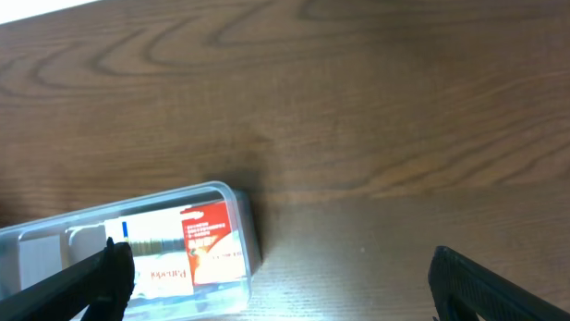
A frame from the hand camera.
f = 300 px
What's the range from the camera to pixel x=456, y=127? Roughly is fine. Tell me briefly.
The camera is separated from pixel x=456, y=127 by 36 cm.
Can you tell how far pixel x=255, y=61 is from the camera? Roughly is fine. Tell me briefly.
The camera is separated from pixel x=255, y=61 by 41 cm.
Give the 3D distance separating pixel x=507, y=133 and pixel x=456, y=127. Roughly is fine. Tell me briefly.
Pixel x=507, y=133 and pixel x=456, y=127 sit about 6 cm from each other.
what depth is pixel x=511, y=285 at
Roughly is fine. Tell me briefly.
The depth of pixel x=511, y=285 is 7 cm.
